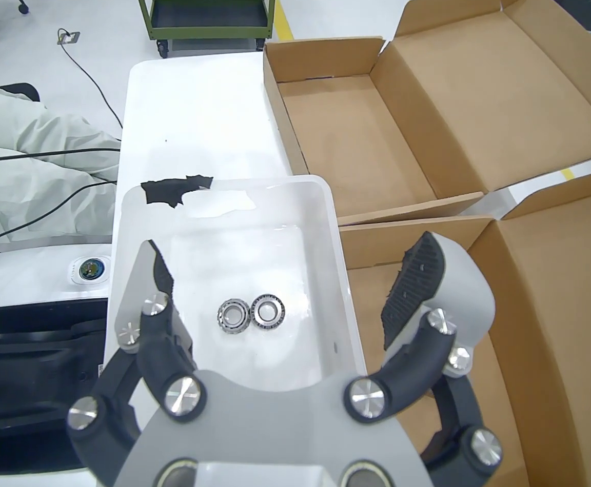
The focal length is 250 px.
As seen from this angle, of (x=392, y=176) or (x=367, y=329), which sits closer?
(x=367, y=329)

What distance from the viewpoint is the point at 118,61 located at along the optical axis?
1160 millimetres

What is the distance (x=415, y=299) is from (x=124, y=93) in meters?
1.53

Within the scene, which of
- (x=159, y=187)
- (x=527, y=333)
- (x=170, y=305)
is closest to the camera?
(x=170, y=305)

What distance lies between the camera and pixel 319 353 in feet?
0.90

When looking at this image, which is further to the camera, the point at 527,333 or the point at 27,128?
the point at 27,128

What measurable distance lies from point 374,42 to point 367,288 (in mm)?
401

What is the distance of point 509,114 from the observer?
0.31 meters

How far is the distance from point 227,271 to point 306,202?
126mm

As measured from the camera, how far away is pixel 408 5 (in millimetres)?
342

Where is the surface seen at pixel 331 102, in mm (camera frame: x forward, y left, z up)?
(404, -60, 241)

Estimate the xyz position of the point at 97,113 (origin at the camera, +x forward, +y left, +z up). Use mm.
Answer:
(1039, 931, 609)

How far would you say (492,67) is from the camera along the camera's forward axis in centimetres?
33.1

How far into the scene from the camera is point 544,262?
0.805 ft

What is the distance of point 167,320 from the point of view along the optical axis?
81 millimetres

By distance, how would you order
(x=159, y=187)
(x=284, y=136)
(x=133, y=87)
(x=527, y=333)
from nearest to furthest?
1. (x=159, y=187)
2. (x=527, y=333)
3. (x=284, y=136)
4. (x=133, y=87)

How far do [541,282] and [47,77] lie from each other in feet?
6.46

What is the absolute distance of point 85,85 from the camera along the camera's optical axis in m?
1.08

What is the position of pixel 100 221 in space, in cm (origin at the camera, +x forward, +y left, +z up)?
(53.3, 45.0, 4.9)

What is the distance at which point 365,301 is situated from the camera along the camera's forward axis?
0.981 ft

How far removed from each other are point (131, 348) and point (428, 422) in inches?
12.16

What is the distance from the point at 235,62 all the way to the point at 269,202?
1.099ft

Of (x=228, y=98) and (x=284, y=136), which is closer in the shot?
(x=284, y=136)
